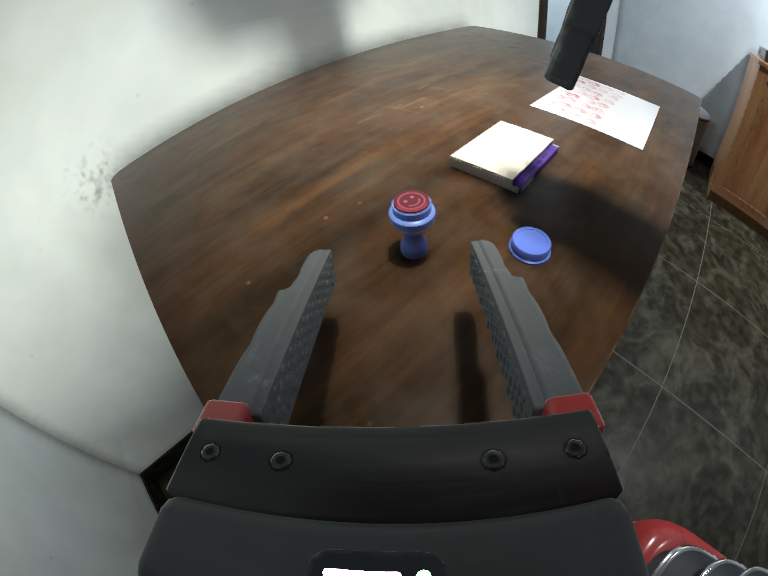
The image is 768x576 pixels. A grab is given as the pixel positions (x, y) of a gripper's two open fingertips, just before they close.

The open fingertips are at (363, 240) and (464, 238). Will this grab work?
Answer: Yes

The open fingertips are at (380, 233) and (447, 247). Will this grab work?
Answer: Yes

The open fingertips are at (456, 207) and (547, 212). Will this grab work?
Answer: No

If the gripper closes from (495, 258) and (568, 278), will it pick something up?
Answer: No

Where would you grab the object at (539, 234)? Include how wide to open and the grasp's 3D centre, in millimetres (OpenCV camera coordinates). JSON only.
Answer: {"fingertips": [[495, 238], [564, 259]], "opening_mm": 49, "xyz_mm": [97, -26, 222]}

